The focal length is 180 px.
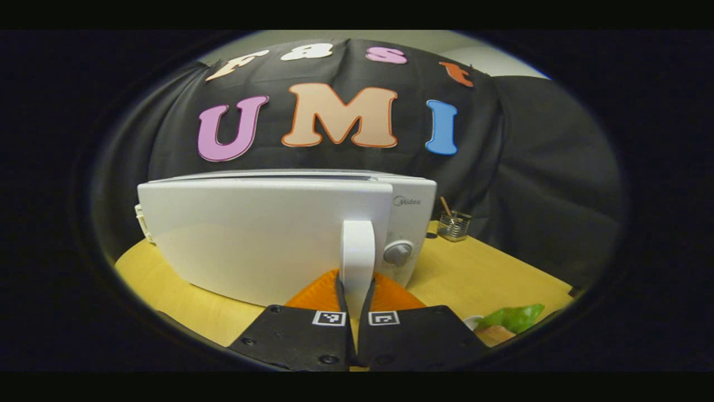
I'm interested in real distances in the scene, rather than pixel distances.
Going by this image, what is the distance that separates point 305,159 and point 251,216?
423mm

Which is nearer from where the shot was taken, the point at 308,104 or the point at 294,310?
the point at 294,310

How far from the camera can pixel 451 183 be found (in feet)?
2.04

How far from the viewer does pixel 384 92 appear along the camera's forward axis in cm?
47.9

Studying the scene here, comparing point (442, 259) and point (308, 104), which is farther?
point (308, 104)

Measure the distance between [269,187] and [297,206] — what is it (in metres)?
0.03

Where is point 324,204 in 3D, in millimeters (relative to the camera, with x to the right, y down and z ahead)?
(-22, 0, 125)

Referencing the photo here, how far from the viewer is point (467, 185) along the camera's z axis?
0.65 m

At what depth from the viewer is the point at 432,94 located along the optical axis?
51.4cm

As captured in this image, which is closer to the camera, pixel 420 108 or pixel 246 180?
pixel 246 180

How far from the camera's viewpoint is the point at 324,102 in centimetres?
45.7

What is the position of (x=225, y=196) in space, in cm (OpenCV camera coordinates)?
(-10.6, -0.7, 11.5)

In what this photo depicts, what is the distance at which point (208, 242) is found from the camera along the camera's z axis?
5.00 inches

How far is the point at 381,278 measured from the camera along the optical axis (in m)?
0.12

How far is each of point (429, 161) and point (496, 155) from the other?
0.42m

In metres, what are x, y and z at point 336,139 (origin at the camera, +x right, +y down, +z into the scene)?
(-0.062, -0.224, 0.503)

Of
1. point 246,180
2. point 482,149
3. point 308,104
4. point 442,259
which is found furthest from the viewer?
point 482,149

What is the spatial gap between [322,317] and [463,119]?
0.82m

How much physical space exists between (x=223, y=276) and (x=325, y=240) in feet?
0.47

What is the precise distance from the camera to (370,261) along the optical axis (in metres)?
0.11

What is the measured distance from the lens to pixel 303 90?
428mm

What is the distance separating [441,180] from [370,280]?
2.001ft

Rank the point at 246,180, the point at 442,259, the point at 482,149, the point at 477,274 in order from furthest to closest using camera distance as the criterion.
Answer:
the point at 482,149
the point at 442,259
the point at 477,274
the point at 246,180
